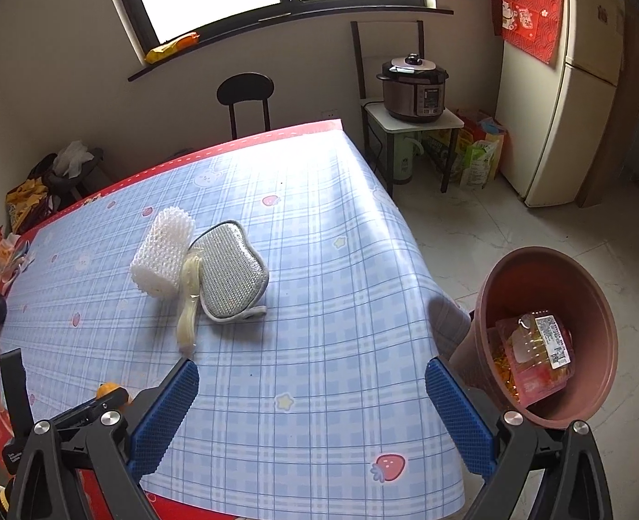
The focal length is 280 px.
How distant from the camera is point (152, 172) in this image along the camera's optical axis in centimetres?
57.6

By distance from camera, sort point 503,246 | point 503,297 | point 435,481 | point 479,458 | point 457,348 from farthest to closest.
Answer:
point 503,246
point 503,297
point 457,348
point 435,481
point 479,458

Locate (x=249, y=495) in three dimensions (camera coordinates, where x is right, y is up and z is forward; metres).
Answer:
(-0.064, -0.220, 0.191)

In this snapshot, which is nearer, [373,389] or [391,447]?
[391,447]

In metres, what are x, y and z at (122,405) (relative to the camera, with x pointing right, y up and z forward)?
(-0.217, -0.157, 0.226)

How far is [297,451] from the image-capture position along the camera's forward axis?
0.214 metres

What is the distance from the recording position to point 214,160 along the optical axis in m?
0.531

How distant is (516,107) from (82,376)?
1840mm

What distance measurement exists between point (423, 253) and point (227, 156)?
0.930 metres

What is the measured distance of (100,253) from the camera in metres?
0.441

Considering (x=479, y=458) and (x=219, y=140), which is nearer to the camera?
(x=479, y=458)

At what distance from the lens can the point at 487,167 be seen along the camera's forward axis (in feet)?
4.148

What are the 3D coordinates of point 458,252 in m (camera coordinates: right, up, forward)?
(0.620, 0.039, 1.156)

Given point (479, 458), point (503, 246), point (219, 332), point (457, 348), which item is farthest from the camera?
point (503, 246)

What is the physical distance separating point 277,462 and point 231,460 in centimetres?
4.7

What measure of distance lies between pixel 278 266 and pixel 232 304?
0.076m

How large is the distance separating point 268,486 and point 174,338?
207 millimetres

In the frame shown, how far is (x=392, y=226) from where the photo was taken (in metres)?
0.315

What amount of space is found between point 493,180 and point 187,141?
170.2 centimetres

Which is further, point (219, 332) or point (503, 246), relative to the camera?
point (503, 246)

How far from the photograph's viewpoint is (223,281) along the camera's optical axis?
317 mm

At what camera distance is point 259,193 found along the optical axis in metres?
0.435

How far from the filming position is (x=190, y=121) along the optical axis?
118.4cm
